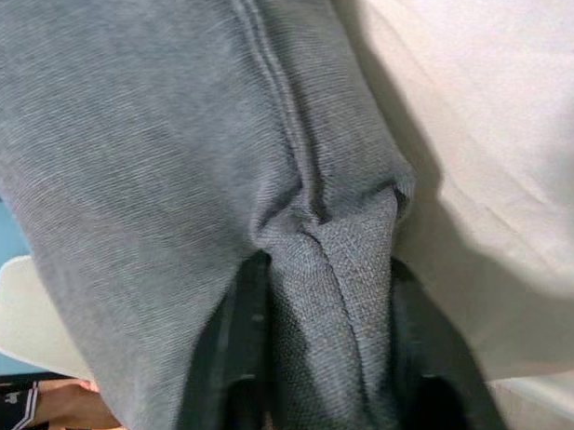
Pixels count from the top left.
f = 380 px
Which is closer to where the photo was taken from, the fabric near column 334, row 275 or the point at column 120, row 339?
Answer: That would be the fabric near column 334, row 275.
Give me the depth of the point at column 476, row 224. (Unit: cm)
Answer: 11.2 cm, roughly.
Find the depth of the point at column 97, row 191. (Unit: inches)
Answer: Estimated at 4.2 in.
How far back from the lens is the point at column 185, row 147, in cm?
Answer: It's 9.6 cm away.
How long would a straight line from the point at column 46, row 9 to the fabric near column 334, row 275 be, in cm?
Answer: Around 10.6 cm.
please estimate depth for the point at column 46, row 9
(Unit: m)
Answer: Somewhere near 0.104 m.
